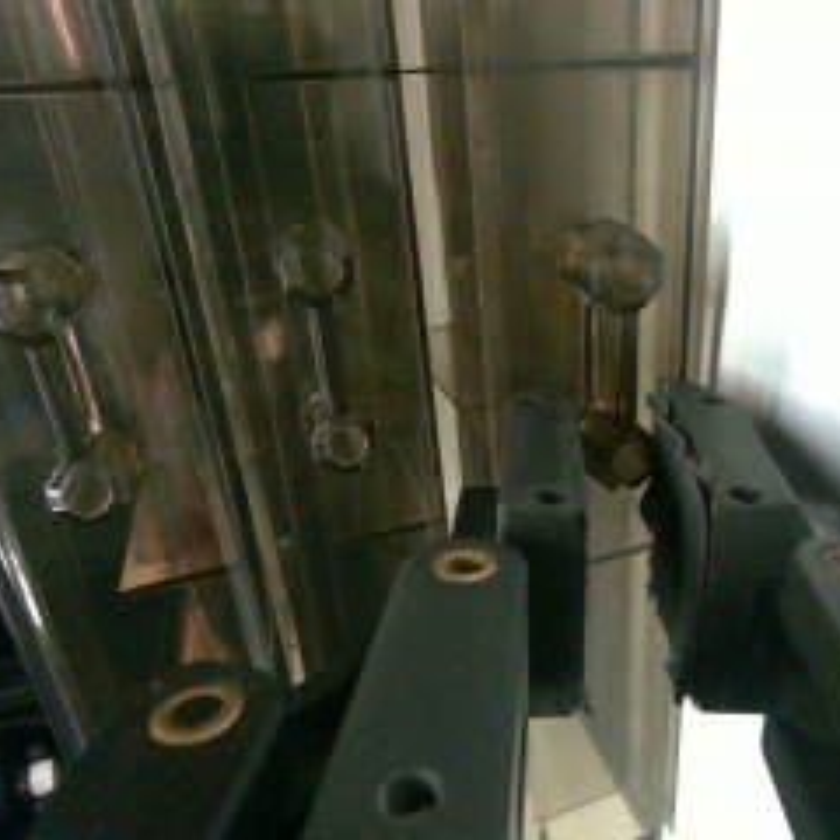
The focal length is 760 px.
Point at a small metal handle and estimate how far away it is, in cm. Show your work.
Position in the image: (33, 288)
Endpoints: (25, 253), (89, 515)
Apparent size = sqrt((89 - 25)^2 + (515 - 253)^2) = 270 px
Real size ≈ 3.0 cm
Depth = focal length * real size / apparent size = 760 * 3.0 / 270 = 8.4 cm
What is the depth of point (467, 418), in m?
0.105
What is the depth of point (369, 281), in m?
0.094
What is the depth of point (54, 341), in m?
0.082
